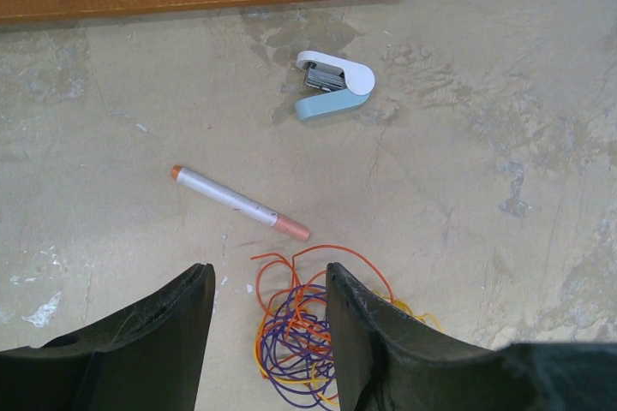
Prompt: Which direction, left or right, aligns the end effector with the stapler at x=337, y=76?
Response: right

Prompt: With 0.09 m more along my pointing direction, would I still be short of the stapler at x=337, y=76? (yes/no)
Response: Yes.

